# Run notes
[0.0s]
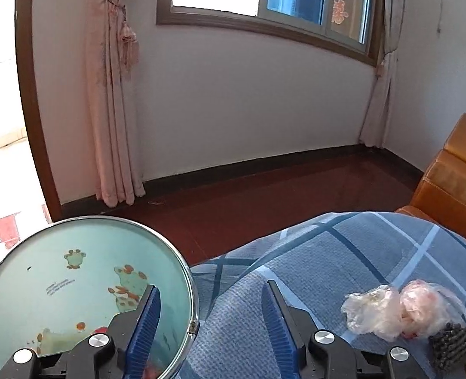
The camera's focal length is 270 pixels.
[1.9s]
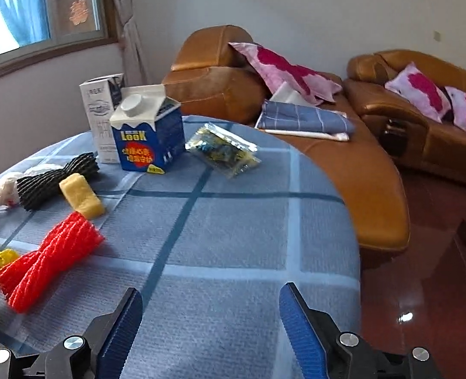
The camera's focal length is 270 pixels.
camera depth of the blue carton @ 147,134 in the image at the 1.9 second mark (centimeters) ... 31.6
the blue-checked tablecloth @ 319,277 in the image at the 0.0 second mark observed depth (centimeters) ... 23.1
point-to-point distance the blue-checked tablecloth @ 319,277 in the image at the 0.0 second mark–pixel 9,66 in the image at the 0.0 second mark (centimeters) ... 282.5
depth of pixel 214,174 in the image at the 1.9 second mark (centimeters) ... 32.6
